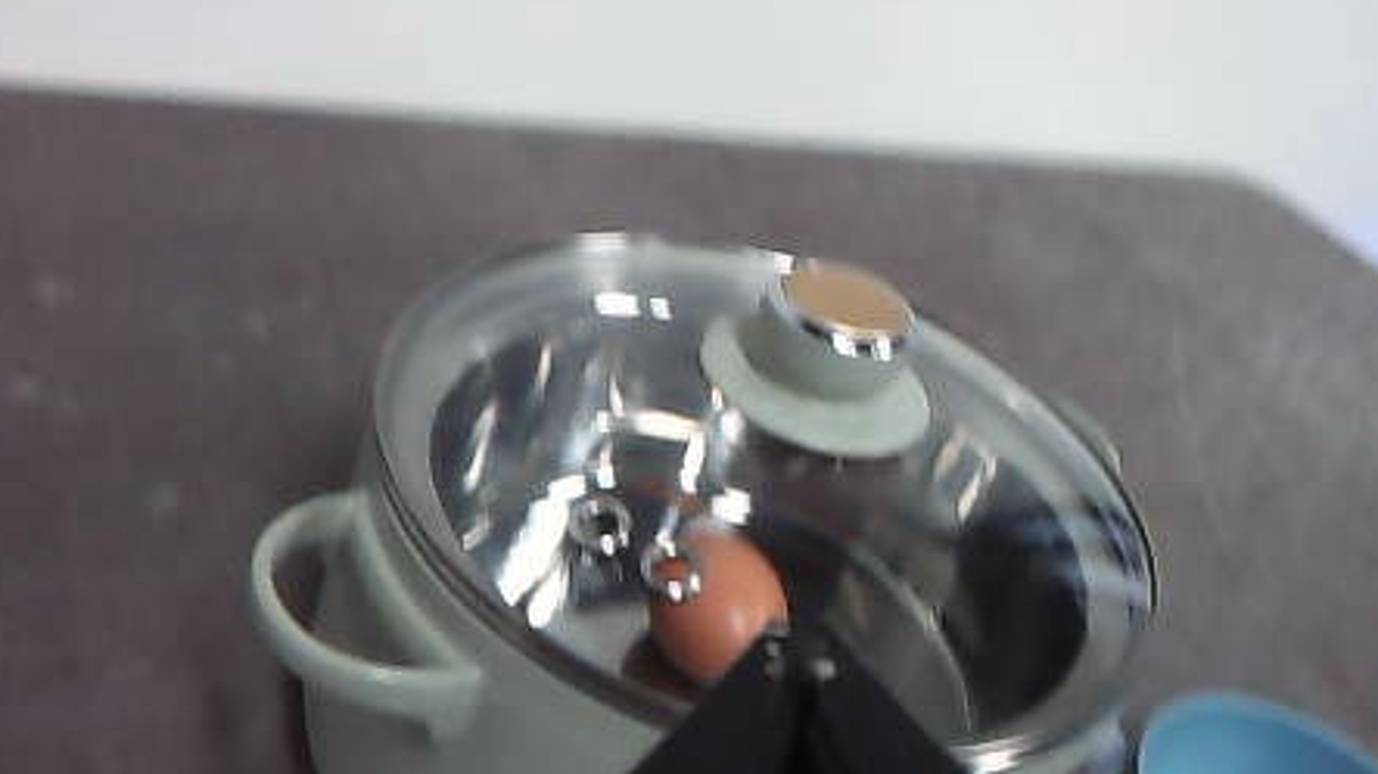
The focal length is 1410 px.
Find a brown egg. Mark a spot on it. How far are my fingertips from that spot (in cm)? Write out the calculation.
Where the fingertips would meet: at (796, 669), depth ~ 13.3 cm
Brown egg: at (716, 604), depth ~ 45.1 cm
Ahead = object depth - fingertip depth = 45.1 - 13.3 = 31.8 cm
Right of the fingertips ~ -2.6 cm
Down from the fingertips ~ 4.4 cm
Distance = sqrt(ahead**2 + right**2 + down**2) = sqrt(31.8**2 + (-2.6)**2 + 4.4**2) = 32.2 cm
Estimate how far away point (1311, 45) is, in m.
1.179
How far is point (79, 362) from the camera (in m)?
0.570
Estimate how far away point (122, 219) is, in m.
0.661
